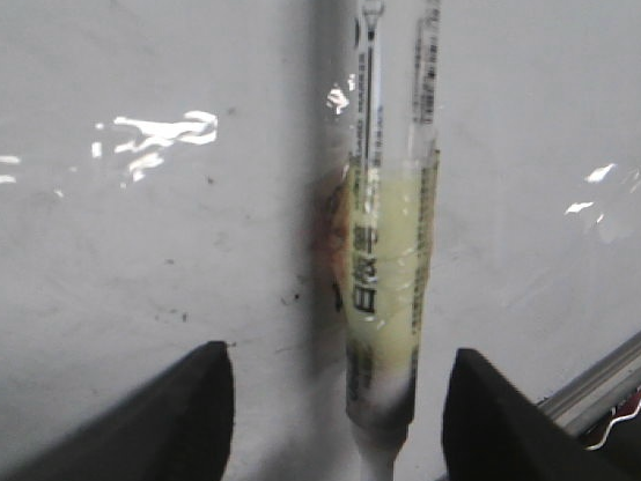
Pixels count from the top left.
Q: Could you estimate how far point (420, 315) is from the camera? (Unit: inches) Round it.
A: Looks like 4 in.
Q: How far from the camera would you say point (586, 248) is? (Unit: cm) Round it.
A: 19 cm, roughly.
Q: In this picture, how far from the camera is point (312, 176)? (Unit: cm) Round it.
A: It's 12 cm away.
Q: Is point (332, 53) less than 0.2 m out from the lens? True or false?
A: True.
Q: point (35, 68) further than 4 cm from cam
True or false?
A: True.
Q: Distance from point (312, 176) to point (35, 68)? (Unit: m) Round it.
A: It comes to 0.05 m.
